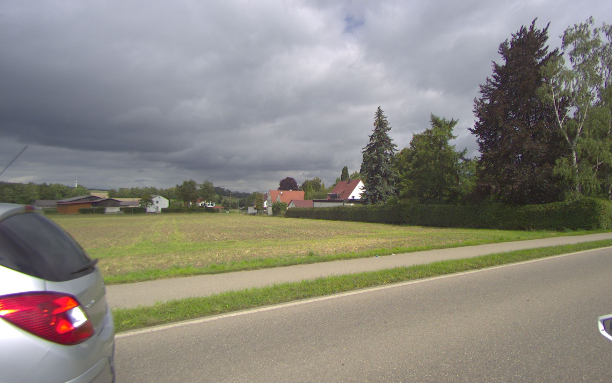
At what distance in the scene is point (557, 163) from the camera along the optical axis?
2941 cm

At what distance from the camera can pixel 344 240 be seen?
18.4m

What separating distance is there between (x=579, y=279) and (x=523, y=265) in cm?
133

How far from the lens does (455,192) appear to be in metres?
47.1

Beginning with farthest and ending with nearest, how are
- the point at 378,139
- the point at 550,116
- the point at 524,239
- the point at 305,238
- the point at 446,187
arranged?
the point at 378,139, the point at 446,187, the point at 550,116, the point at 305,238, the point at 524,239

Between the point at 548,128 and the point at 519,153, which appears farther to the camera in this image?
the point at 548,128

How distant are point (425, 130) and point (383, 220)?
14463 millimetres

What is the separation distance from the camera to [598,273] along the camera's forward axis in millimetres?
6376

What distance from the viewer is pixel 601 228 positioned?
24.6 meters

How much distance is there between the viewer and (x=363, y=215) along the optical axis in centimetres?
5483

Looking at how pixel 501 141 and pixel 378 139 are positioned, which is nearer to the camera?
pixel 501 141

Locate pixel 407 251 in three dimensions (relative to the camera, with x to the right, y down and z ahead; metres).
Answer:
(4.20, 2.31, 13.25)

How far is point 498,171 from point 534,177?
126 inches

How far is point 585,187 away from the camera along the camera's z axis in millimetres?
32598

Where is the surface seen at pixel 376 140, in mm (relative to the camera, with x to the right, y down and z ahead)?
(14018, -10384, 64336)

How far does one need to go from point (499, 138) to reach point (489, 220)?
832 centimetres

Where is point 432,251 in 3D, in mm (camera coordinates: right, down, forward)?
(5219, 2303, 13162)

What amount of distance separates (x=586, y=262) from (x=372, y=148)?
6136 cm

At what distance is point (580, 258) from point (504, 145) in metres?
29.7

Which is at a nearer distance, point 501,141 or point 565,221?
point 565,221

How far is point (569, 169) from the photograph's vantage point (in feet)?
96.4

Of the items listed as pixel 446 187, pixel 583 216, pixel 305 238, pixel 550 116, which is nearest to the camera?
pixel 305 238

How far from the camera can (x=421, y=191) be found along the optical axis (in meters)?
47.0
